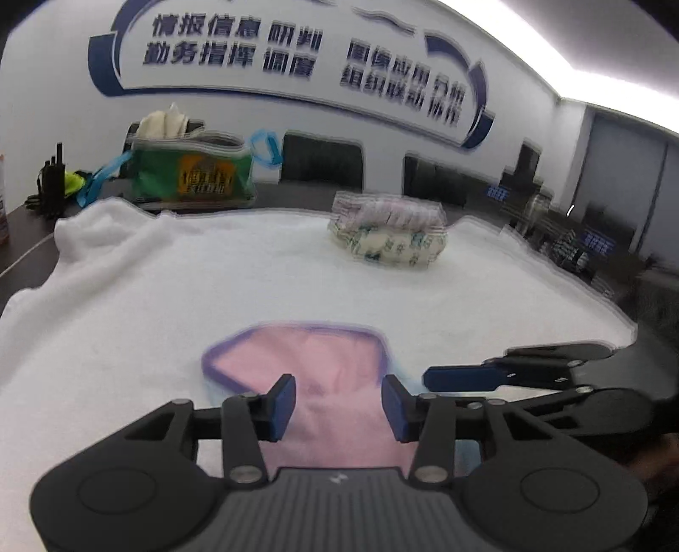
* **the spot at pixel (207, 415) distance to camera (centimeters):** 9.3
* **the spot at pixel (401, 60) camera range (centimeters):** 217.4
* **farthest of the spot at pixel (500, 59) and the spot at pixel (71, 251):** spot at pixel (500, 59)
